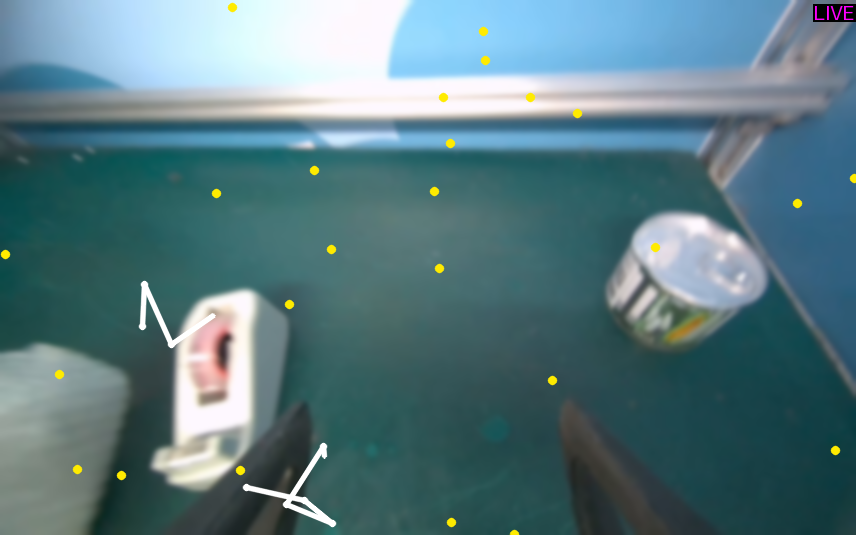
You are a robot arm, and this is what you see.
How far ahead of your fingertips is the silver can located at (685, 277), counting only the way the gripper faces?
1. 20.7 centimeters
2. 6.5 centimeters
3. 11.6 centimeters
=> 3
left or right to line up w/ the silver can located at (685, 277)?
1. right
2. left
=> 1
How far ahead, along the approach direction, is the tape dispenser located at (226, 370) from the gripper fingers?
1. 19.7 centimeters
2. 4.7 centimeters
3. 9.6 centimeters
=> 3
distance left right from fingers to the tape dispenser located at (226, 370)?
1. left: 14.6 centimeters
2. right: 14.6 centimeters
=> 1
